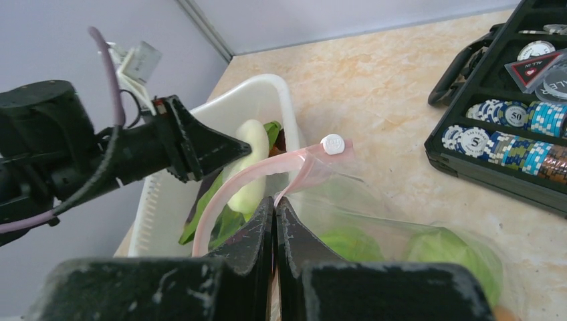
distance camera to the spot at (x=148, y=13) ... 0.76 meters.
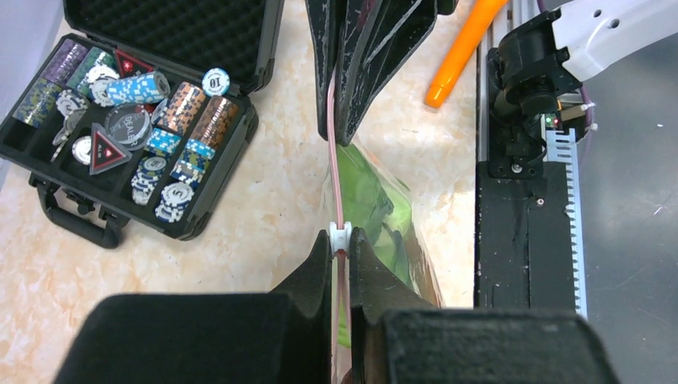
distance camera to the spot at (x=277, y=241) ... 0.47 meters.
